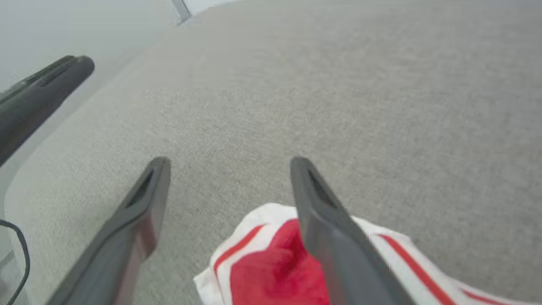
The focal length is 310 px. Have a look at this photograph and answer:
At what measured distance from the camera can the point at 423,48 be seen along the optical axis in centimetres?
26.0

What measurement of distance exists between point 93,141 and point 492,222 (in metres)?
0.372

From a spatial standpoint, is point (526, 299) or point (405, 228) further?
point (405, 228)

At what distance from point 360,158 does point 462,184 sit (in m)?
0.054

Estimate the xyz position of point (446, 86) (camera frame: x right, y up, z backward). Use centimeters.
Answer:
(11.8, 4.5, -22.3)

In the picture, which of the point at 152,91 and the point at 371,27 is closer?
the point at 371,27

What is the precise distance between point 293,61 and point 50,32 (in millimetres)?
700

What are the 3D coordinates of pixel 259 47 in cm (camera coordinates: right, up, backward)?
(-1.4, 12.0, -35.1)

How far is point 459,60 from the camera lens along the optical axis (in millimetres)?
238

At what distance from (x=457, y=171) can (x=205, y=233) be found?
153 millimetres

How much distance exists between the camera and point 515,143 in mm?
180

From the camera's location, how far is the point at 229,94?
0.302 meters

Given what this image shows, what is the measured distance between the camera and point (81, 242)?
0.246 m

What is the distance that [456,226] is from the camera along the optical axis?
16.0 centimetres

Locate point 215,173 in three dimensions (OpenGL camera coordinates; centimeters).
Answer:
(-4.3, -1.6, -23.6)

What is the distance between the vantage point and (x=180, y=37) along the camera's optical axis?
489 mm

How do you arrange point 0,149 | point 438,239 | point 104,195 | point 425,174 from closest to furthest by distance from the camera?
point 0,149 → point 438,239 → point 425,174 → point 104,195

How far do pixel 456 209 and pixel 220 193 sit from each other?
0.461 ft

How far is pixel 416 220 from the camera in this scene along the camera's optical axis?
0.167 meters

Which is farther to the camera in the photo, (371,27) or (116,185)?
(371,27)

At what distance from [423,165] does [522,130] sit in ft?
0.180

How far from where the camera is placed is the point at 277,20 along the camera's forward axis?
0.393 meters

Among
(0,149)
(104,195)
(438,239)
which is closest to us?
(0,149)
